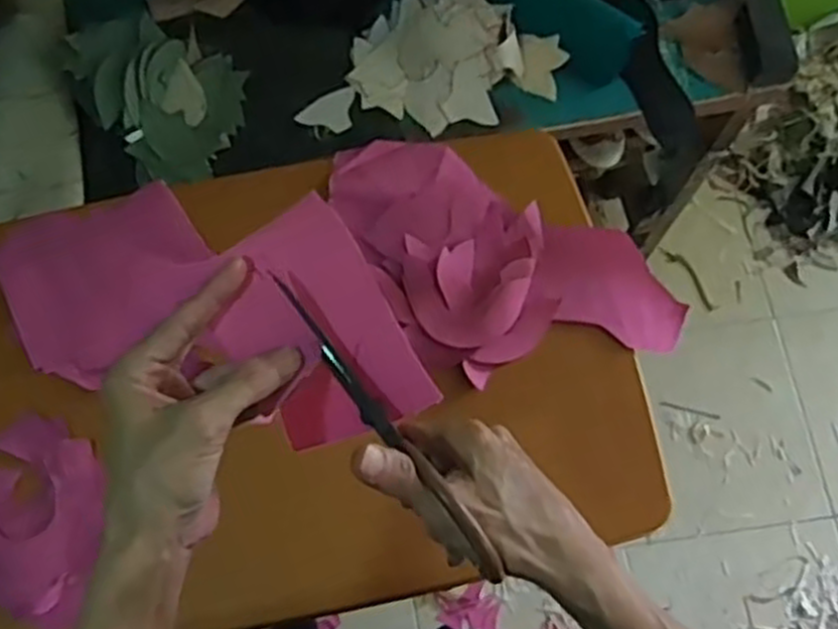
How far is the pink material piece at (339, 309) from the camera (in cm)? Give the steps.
Endpoints: (249, 235), (361, 433)
Actual span ≈ 12.5 cm
Apparent span = sqrt((361 - 249)^2 + (433 - 235)^2) = 227 px
Focal length ≈ 810 px
Distance from the camera = focal length * actual span / apparent span = 810 * 12.5 / 227 = 44.6 cm
